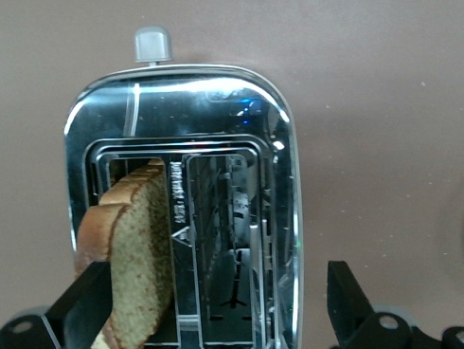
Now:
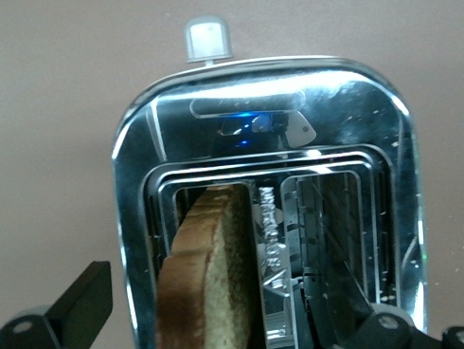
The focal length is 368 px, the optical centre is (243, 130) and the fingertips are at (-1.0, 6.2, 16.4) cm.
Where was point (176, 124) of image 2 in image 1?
[110, 110]
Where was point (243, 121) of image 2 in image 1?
[159, 112]
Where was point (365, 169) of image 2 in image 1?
[249, 153]
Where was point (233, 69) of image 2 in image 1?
[154, 72]
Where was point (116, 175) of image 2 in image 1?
[66, 146]
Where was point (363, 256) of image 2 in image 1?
[250, 221]
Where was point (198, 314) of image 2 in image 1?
[105, 244]
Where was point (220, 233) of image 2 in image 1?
[143, 195]
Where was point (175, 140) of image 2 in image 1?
[109, 122]
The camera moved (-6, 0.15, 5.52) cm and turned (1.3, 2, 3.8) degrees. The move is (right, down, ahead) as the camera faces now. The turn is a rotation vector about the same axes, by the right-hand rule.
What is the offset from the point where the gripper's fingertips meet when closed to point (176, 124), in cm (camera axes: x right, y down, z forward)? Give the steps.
In image 1: (110, 110)
Lens distortion: small
Without the rotation = (110, 110) rotated by (-1.3, -2, -3.8) degrees = (95, 128)
Disparity in x = 95 − 176 = -81 px
Pixels from centre = 95 − 243 = -148 px
Depth = (focal length × move right − pixels from centre × move ahead) ÷ disparity = (368 × (-6) − (-148) × 5.52) ÷ (-81) = (-2208 − (-816.96)) ÷ (-81) = -1391.04 ÷ (-81) = 17.2 cm
Right of the camera = (x − centre x) × depth ÷ focal length = (176 − 243) × 17.2 ÷ 368 = -3.1 cm
Down from the camera = (y − centre y) × depth ÷ focal length = (124 − 130) × 17.2 ÷ 368 = -0.3 cm
From the fingertips = (right, down, depth) − fingertips = (-3.1, -0.3, 17.2) − (-1.0, 6.2, 16.4) = (-2.1, -6.5, 0.8) cm
Is that point where the fingertips would close? no
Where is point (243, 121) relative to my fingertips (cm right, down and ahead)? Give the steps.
In image 1: (159, 112)
Lens distortion: small
Without the rotation = (159, 112) rotated by (-1.3, -2, -3.8) degrees = (145, 126)
Disparity in x = 145 − 243 = -98 px
Pixels from centre = 145 − 243 = -98 px
Depth = (focal length × move right − pixels from centre × move ahead) ÷ disparity = (368 × (-6) − (-98) × 5.52) ÷ (-98) = (-2208 − (-540.96)) ÷ (-98) = -1667.04 ÷ (-98) = 17.0 cm
Right of the camera = (x − centre x) × depth ÷ focal length = (243 − 243) × 17.0 ÷ 368 = 0.0 cm
Down from the camera = (y − centre y) × depth ÷ focal length = (121 − 130) × 17.0 ÷ 368 = -0.4 cm
From the fingertips = (right, down, depth) − fingertips = (0.0, -0.4, 17.0) − (-1.0, 6.2, 16.4) = (1.0, -6.6, 0.6) cm
Is that point where the fingertips would close? no
